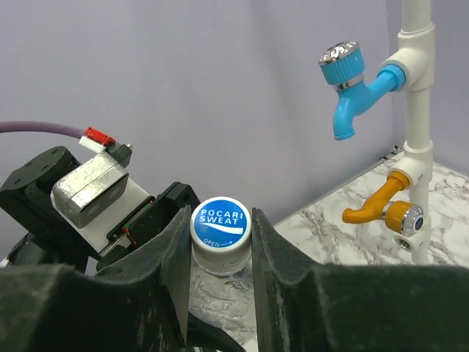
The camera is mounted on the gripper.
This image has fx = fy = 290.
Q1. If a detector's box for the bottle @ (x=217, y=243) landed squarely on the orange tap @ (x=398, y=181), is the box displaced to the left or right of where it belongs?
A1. Right

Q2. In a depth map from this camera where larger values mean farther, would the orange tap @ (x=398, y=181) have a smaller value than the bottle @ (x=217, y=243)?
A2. No

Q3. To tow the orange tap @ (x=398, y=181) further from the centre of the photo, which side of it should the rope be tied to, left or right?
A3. Right

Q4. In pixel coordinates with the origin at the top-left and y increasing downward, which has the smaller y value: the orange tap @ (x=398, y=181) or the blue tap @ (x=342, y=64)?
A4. The blue tap

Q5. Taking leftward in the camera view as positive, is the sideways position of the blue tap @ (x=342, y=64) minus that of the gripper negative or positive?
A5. Negative

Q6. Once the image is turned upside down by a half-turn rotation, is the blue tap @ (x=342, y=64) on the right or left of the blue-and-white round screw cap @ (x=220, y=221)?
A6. Left

